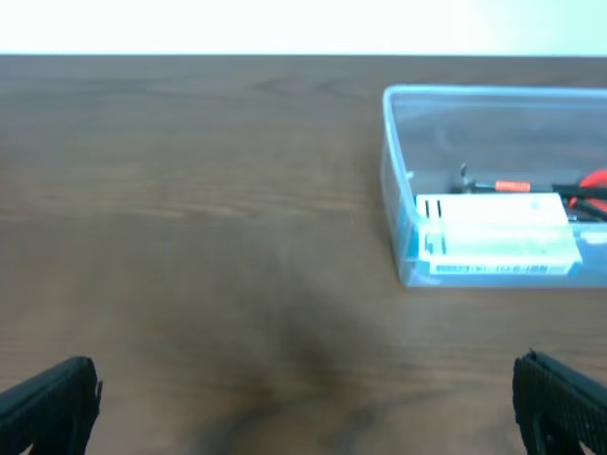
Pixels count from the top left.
sideways move needed to align with the box seen at column 531, row 134?
Should be 9.3 inches to the right.
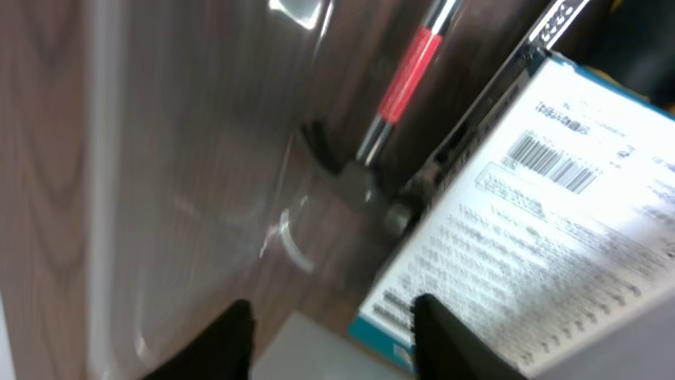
sideways move needed to align with the box seen at column 538, row 248?
Should be 2.7 inches to the right.
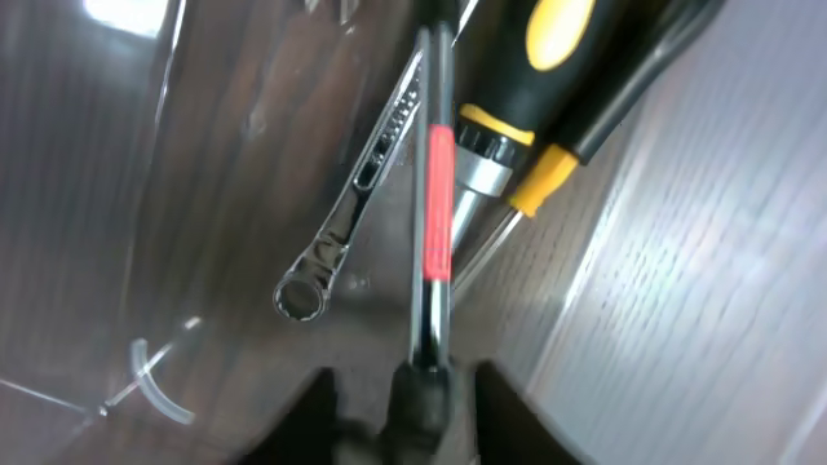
sideways move needed to align with the screwdriver seen at column 681, row 20?
Should be 3.1 inches to the right.
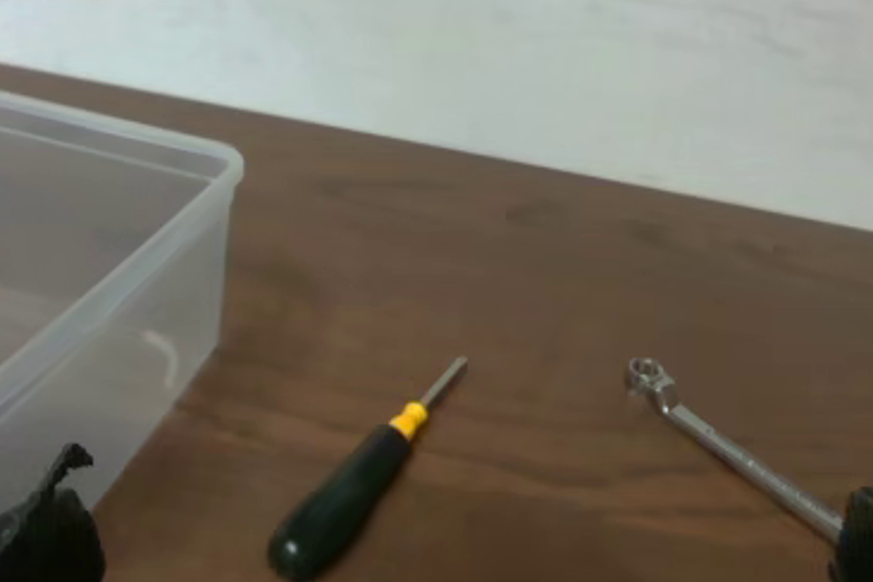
sideways move needed to align with the wrench seen at column 649, row 382?
Should be 3.7 inches to the right.
